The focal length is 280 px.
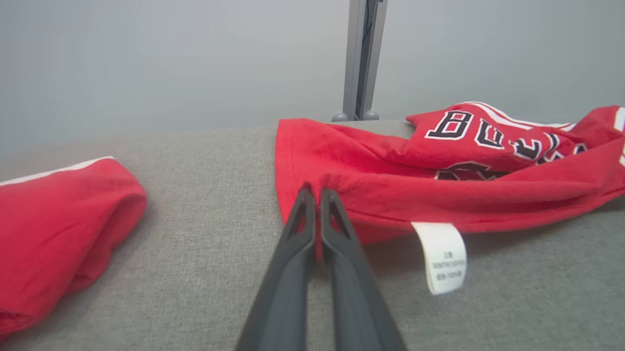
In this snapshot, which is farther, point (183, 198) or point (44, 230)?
point (183, 198)

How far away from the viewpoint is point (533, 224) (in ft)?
0.537

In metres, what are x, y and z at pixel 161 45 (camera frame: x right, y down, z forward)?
(-0.288, -0.249, 0.527)

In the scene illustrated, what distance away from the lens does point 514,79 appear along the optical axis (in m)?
0.600

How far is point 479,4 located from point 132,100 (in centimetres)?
73.2

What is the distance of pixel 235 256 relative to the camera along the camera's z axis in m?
0.183

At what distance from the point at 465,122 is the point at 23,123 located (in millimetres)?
871

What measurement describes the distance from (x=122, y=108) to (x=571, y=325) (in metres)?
0.760

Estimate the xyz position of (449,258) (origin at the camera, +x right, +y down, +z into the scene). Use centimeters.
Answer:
(5.9, 3.6, 11.6)

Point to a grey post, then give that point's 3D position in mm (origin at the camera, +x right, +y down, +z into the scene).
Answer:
[364, 41], at (106, -274, 558)

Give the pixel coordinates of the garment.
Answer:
(390, 171)

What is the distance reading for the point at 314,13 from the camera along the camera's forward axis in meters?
0.508

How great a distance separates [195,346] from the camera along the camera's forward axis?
0.141 m

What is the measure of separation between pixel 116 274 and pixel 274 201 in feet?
0.375

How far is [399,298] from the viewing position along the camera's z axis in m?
0.157

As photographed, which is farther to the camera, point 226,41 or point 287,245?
point 226,41

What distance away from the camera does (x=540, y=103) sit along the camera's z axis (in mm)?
640

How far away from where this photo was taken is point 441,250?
0.117m

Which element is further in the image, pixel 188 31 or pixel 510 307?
pixel 188 31
